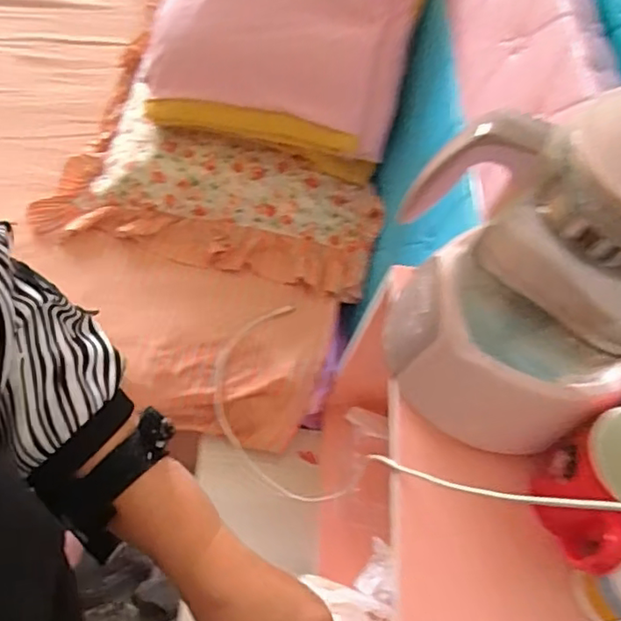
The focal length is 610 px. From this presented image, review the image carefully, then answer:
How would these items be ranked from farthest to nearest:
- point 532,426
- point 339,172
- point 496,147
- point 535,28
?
1. point 339,172
2. point 535,28
3. point 532,426
4. point 496,147

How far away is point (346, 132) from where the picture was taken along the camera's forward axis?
876 millimetres

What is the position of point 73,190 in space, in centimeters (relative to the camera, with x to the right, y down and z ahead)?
(-39.5, -19.5, 96.1)

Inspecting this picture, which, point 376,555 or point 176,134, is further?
point 176,134

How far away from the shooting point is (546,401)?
470 millimetres

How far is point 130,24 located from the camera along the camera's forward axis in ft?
4.14

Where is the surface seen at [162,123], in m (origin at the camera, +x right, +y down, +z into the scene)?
(-0.229, -0.277, 0.912)

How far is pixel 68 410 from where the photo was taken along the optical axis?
0.30 meters

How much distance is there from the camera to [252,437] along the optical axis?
83.3 cm

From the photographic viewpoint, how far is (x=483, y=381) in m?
0.48

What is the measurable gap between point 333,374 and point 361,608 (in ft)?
0.96

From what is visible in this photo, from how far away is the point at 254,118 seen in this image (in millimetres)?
879

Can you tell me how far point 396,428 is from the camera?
0.55 metres

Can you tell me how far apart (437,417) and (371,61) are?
0.56m

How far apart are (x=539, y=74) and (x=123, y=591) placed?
99.1cm

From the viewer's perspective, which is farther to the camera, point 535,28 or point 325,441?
point 325,441

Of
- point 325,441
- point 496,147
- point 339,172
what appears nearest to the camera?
point 496,147

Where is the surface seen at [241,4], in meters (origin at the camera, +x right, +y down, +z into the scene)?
(-0.105, -0.414, 0.872)

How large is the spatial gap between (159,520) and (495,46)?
0.67 metres

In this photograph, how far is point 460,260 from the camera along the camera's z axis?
1.730ft

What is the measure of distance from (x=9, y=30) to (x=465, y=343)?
1.22 meters

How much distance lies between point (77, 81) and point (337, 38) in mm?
569

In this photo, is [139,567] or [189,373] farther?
[139,567]
